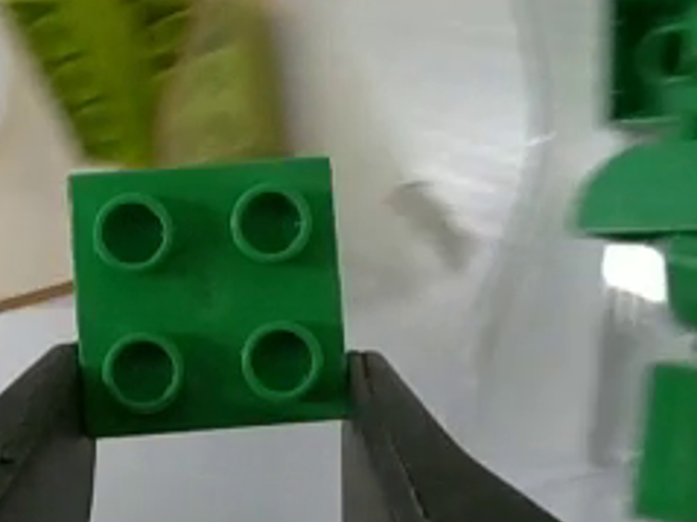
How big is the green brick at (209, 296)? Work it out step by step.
Real size: about 3.3 cm
Edge pixels: (79, 306), (340, 287)
Size in the image = sqrt((340 - 79)^2 + (306 - 287)^2) = 262 px
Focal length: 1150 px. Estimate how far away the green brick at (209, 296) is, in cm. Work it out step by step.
Depth = focal length * real size / size in the image = 1150 * 3.3 / 262 = 14.5 cm
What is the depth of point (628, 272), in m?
0.280
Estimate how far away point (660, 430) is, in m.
0.226
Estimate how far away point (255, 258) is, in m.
0.141
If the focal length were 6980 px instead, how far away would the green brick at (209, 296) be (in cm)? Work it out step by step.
Depth = focal length * real size / size in the image = 6980 * 3.3 / 262 = 87.9 cm
